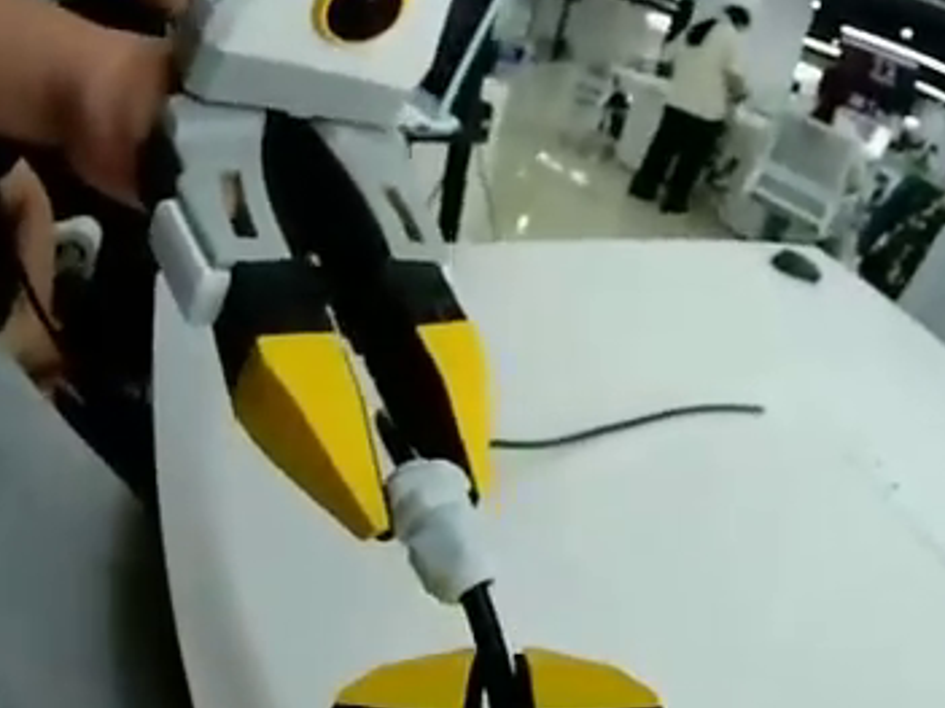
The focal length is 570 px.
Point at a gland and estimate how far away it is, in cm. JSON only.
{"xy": [432, 523], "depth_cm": 12.1}
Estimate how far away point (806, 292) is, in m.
0.811
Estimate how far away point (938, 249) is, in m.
0.846
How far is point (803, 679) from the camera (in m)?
0.279
